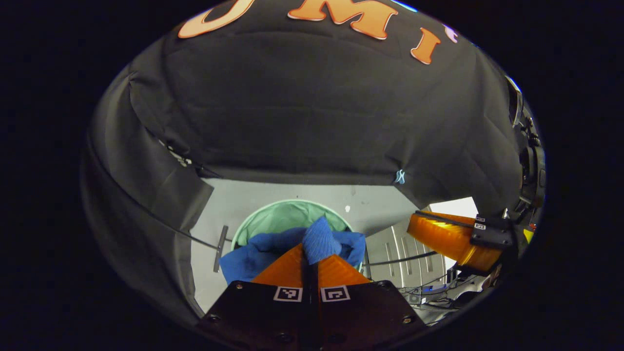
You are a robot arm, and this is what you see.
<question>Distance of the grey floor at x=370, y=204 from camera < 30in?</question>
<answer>no</answer>
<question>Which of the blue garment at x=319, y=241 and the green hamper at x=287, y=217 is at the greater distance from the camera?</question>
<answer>The green hamper is more distant.</answer>
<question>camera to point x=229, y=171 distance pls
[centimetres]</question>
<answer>Around 90cm.</answer>
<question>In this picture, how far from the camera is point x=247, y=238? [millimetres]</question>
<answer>It's 415mm away.</answer>
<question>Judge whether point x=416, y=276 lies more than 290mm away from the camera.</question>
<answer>yes</answer>
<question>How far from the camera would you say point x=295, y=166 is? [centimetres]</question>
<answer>Approximately 94cm.</answer>
